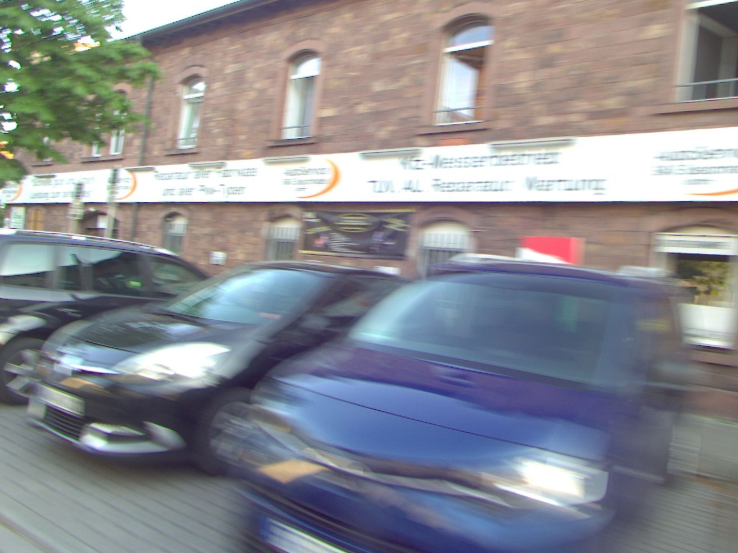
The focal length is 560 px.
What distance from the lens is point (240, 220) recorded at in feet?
47.0

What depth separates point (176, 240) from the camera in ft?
54.1

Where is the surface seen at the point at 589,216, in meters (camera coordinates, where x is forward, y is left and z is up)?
(8.76, -3.57, 0.94)

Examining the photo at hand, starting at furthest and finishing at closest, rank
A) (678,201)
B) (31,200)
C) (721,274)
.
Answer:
(31,200), (721,274), (678,201)

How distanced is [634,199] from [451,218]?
3307 millimetres

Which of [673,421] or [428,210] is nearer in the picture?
[673,421]

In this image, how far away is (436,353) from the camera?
2.88m

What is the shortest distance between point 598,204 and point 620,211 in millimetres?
368

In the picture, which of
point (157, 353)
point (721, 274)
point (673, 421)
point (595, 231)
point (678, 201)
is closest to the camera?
point (673, 421)

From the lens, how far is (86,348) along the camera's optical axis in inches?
161

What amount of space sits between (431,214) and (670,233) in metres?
4.24

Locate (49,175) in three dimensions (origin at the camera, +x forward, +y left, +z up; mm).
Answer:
(21274, 11445, 3487)

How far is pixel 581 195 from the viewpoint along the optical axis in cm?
869

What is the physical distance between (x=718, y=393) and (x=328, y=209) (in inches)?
324

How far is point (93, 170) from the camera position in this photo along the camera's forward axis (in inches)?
758

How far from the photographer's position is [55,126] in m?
10.1

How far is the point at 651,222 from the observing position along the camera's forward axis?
8158mm

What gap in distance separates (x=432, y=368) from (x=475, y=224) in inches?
303

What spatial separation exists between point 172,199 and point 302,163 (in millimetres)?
4981

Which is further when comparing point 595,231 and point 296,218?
point 296,218

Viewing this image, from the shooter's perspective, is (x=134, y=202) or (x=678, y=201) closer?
(x=678, y=201)

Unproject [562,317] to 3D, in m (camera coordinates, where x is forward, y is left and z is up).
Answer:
(5.97, -2.15, -0.44)

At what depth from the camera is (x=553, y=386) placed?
2.37m
